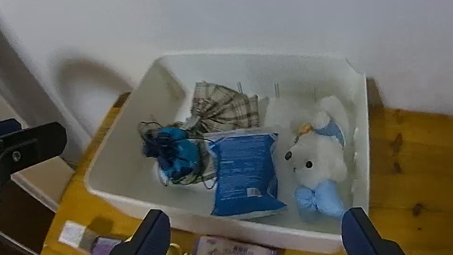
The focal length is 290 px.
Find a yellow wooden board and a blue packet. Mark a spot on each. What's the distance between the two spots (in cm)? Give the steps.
Yellow wooden board: pixel (436, 195), depth ≈ 30.5 cm
Blue packet: pixel (246, 177), depth ≈ 32.8 cm
Offset across the image ≈ 23.2 cm
Depth offset = 32.8 − 30.5 = 2.3 cm
Distance = √(offset across the image² + depth offset²) = √(23.2² + 2.3²) = 23.3 cm
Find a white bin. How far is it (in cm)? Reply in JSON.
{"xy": [120, 174], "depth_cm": 34.0}
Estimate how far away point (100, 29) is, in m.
0.390
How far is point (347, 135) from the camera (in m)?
0.331
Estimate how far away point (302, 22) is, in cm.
33.5
